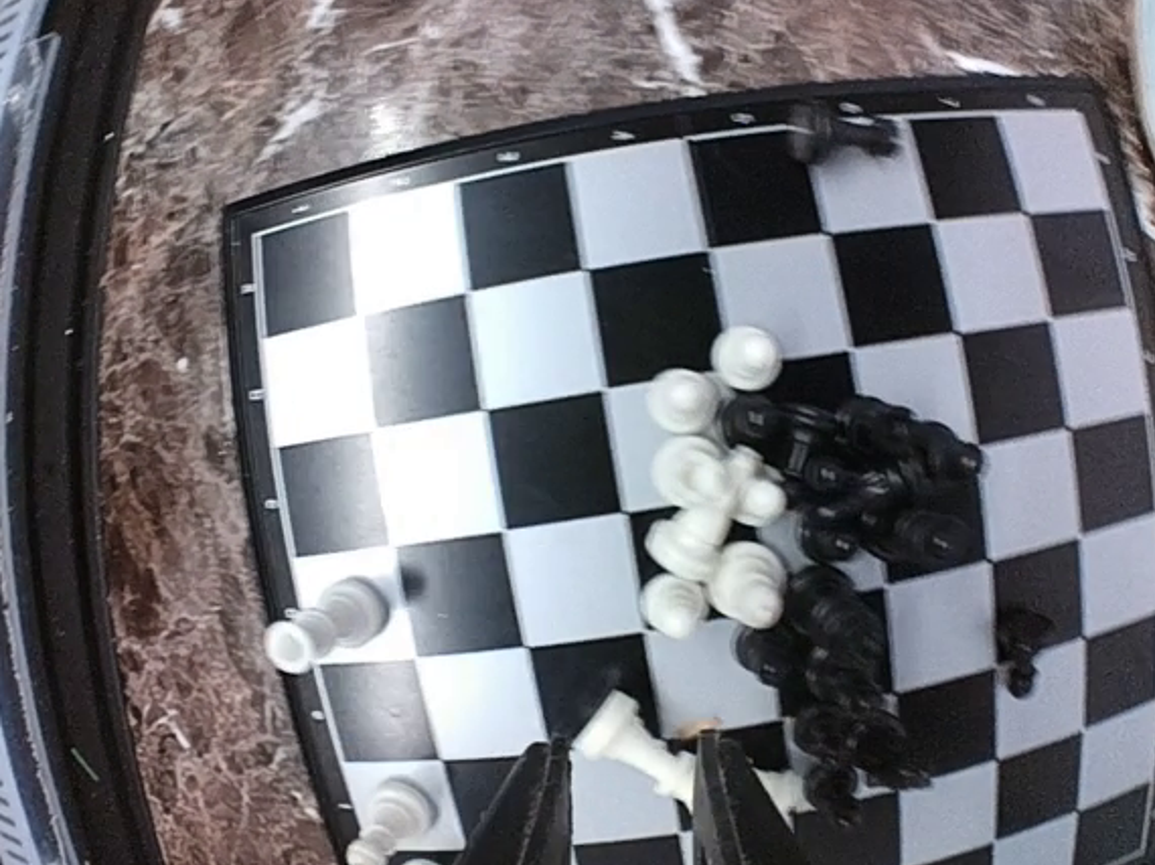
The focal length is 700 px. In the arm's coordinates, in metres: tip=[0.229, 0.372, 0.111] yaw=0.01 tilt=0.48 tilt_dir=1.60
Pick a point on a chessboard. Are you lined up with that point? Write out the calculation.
Chessboard: at (456, 315)
Going straight down, the gripper lands at: (637, 631)
Gap right in the image ≈ -0.046 m
Gap up in the image ≈ 0.082 m
Image right, in the arm's axes = (cos(yaw), sin(yaw)) = (cos(0.01), sin(0.01)) = (1.000, 0.010)
Image up, in the arm's axes = (-sin(yaw), cos(yaw)) = (-0.010, 1.000)
Move = gap right × image right + gap up × image up = -0.046 × (1.000, 0.010) + 0.082 × (-0.010, 1.000) = (-0.047, 0.082) m
Goal = tip + move = (0.229, 0.372) + (-0.047, 0.082) = (0.182, 0.454) m
Length of the move = √((-0.047)² + 0.082²) = 0.095 m
Lined up (within 0.02 m)? 0.095 ≥ 0.02, so no
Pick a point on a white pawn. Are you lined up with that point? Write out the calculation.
White pawn: at (349, 614)
Going straight down, the gripper lands at: (637, 631)
Gap right in the image ≈ -0.073 m
Gap up in the image ≈ 0.005 m
Image right, in the arm's axes = (cos(yaw), sin(yaw)) = (cos(0.01), sin(0.01)) = (1.000, 0.010)
Image up, in the arm's axes = (-sin(yaw), cos(yaw)) = (-0.010, 1.000)
Move = gap right × image right + gap up × image up = -0.073 × (1.000, 0.010) + 0.005 × (-0.010, 1.000) = (-0.073, 0.004) m
Goal = tip + move = (0.229, 0.372) + (-0.073, 0.004) = (0.156, 0.376) m
Length of the move = √((-0.073)² + 0.004²) = 0.073 m
Lined up (within 0.02 m)? 0.073 ≥ 0.02, so no
